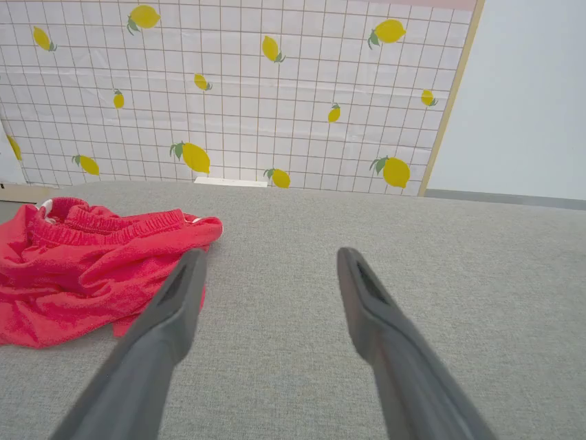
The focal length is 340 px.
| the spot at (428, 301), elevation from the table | 0 millimeters. |
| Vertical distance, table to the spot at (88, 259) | 50 millimeters. |
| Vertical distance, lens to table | 227 millimeters. |
